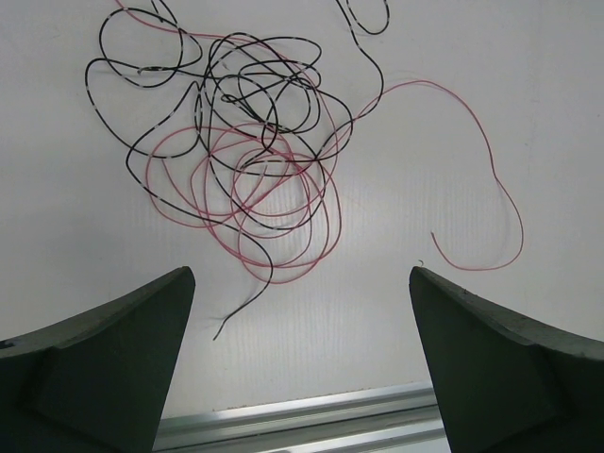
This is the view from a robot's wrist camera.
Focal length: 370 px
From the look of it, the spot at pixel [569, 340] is eight centimetres from the camera.
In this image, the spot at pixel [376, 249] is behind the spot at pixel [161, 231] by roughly five centimetres.
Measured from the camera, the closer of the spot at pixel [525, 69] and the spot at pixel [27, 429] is the spot at pixel [27, 429].
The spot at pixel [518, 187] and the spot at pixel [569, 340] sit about thirty-three centimetres from each other.
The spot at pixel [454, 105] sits thirty-four centimetres from the camera.
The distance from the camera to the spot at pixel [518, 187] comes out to thirty-six centimetres.
